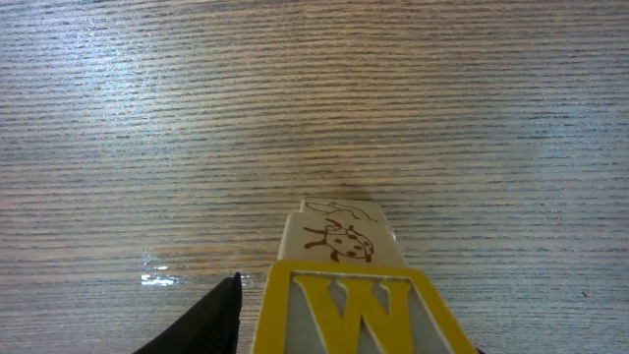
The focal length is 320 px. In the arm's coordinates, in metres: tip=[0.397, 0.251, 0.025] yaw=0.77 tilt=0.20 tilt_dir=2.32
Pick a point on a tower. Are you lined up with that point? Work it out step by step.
Tower: at (338, 294)
Where the gripper would land: (311, 243)
Offset right in the picture ≈ 0.006 m
Offset up in the picture ≈ 0.016 m, after correcting for the viewing angle (in raw pixels, the point is below the landing spot)
Picture right, in the arm's axes = (cos(yaw), sin(yaw)) = (cos(0.77), sin(0.77)) = (0.718, 0.696)
Picture up, in the arm's axes = (-sin(yaw), cos(yaw)) = (-0.696, 0.718)
Move = offset right · picture right + offset up · picture up = 0.006 · (0.718, 0.696) + 0.016 · (-0.696, 0.718) = (-0.007, 0.016) m
New position = tip + move = (0.397, 0.251) + (-0.007, 0.016) = (0.390, 0.267) m
Distance to move = √((-0.007)² + 0.016²) = 0.017 m
Lined up (within 0.02 m)? 0.017 < 0.02, so yes
